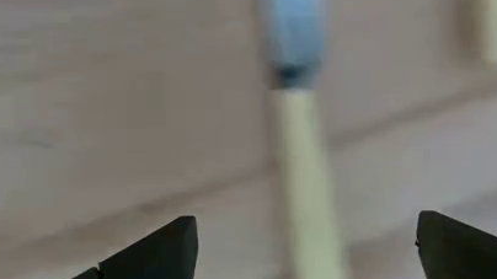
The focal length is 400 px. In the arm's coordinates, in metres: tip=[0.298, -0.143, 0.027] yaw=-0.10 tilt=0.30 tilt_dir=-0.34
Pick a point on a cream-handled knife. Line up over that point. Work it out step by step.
Cream-handled knife: at (304, 221)
Where the gripper would land: (275, 184)
Offset right in the picture ≈ 0.011 m
Offset up in the picture ≈ -0.016 m
Picture right, in the arm's axes = (cos(yaw), sin(yaw)) = (cos(-0.10), sin(-0.10)) = (0.995, -0.100)
Picture up, in the arm's axes = (-sin(yaw), cos(yaw)) = (0.100, 0.995)
Move = offset right × picture right + offset up × picture up = 0.011 × (0.995, -0.100) + (-0.016) × (0.100, 0.995) = (0.009, -0.017) m
New position = tip + move = (0.298, -0.143) + (0.009, -0.017) = (0.307, -0.160) m
Distance to move = √(0.009² + (-0.017)²) = 0.019 m
Lined up already (within 0.02 m)? 0.019 < 0.02, so yes
